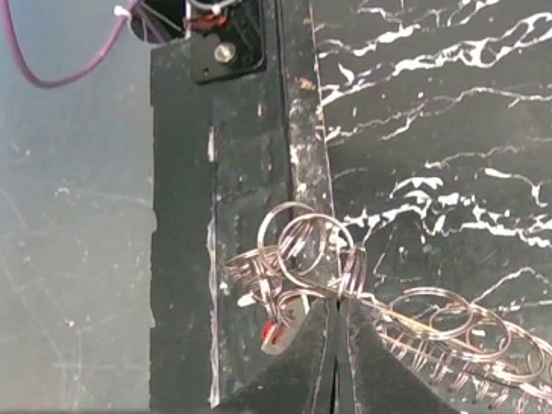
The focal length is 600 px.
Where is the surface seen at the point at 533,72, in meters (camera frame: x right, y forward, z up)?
(0.196, 0.438, 0.103)

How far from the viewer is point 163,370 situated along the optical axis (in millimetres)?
453

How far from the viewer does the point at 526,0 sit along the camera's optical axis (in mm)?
464

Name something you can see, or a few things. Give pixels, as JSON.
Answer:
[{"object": "keyring", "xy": [466, 338]}]

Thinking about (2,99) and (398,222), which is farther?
(2,99)

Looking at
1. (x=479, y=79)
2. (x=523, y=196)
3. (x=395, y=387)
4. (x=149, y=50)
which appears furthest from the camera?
(x=149, y=50)

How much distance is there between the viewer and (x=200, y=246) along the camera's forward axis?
0.48 metres

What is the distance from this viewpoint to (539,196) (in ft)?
1.32

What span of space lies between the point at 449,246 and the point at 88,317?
0.29m

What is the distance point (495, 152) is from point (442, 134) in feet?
0.14

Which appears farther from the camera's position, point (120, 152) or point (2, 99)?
point (2, 99)

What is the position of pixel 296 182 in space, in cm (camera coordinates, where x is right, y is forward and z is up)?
(1.7, 48.3, 1.9)

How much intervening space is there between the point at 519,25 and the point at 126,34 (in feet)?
1.21

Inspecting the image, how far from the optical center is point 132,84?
1.893ft

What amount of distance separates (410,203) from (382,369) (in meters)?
0.35

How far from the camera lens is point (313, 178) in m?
0.48

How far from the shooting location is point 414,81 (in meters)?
0.47

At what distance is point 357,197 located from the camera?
45.1 centimetres
